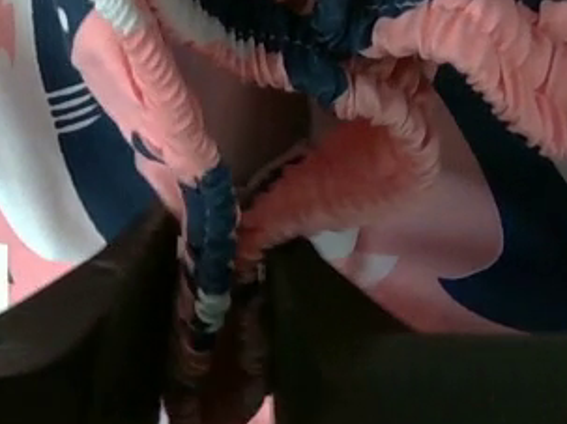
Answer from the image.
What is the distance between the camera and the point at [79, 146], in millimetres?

Roughly 167 millimetres

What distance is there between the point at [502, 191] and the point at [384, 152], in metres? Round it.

Roughly 0.05 metres

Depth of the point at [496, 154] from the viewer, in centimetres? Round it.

Roughly 15 centimetres

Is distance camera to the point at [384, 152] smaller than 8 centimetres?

No

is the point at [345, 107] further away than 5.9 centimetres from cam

Yes

